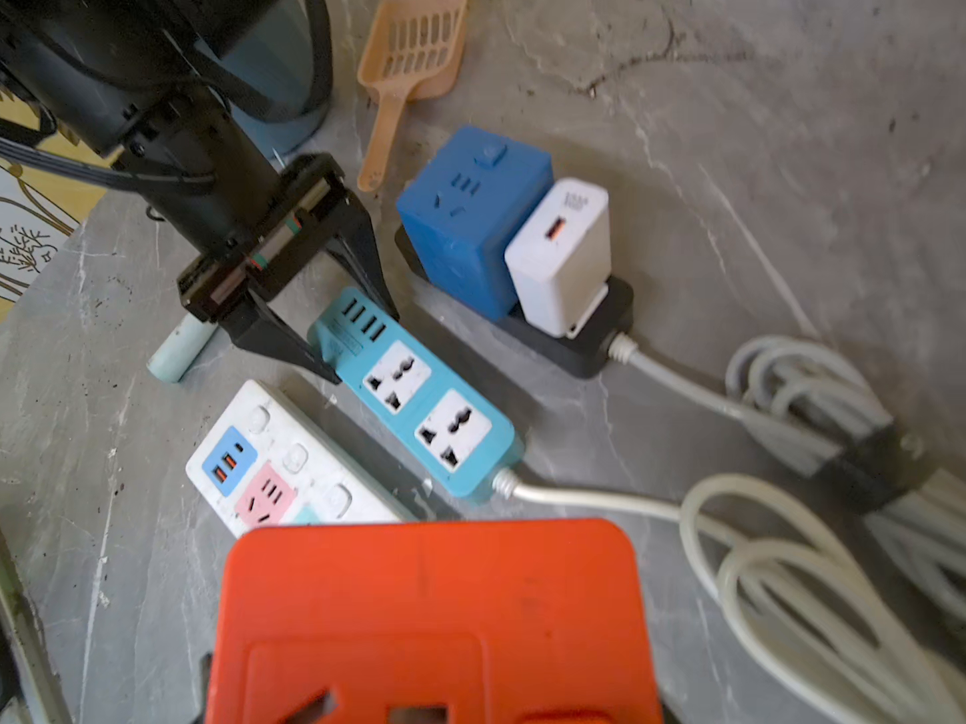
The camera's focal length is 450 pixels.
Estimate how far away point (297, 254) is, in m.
0.23
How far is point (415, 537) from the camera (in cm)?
6.5
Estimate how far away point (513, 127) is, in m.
0.34
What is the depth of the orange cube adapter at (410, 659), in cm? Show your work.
Real size: about 5.8 cm
Edges: (213, 659), (652, 659)
Size in the image = 652 - 213 = 439 px
Distance = focal length * real size / size in the image = 450 * 5.8 / 439 = 5.9 cm
